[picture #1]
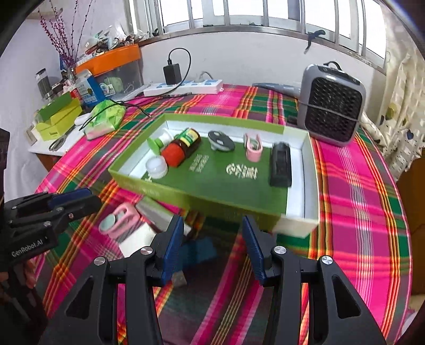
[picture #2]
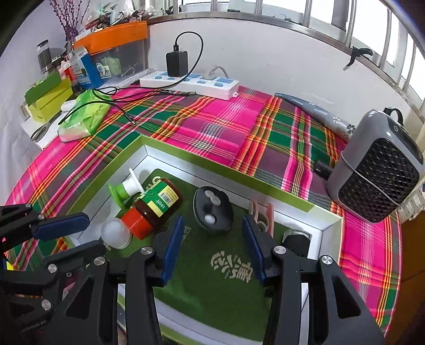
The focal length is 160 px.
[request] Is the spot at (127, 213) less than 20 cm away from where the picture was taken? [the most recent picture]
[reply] yes
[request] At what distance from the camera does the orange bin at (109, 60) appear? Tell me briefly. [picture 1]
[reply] 38.7 cm from the camera.
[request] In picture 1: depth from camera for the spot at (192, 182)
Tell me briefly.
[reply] It's 19.8 cm away.
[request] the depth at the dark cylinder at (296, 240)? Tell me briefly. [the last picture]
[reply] The camera is 12.1 cm from the dark cylinder at (296, 240).
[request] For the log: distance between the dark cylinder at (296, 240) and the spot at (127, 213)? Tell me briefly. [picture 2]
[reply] About 14.7 cm.
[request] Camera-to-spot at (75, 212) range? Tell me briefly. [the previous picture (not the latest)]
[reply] Estimated at 10.7 cm.
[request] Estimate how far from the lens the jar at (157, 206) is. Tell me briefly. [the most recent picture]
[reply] I'd estimate 12.9 cm.
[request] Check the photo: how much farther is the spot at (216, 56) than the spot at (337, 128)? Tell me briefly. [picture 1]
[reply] It's 29.1 cm farther away.
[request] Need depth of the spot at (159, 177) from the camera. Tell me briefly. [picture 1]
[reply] Estimated at 20.4 cm.
